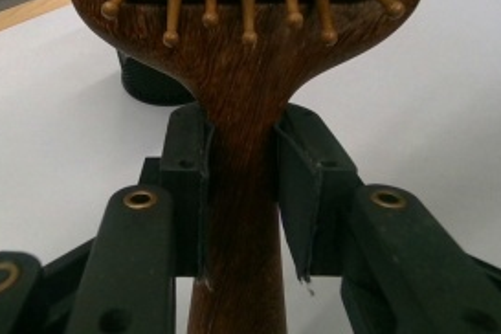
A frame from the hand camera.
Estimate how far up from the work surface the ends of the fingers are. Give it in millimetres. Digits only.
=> 94
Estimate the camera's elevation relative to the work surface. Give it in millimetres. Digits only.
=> 174
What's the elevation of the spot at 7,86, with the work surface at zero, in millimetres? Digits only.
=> 0
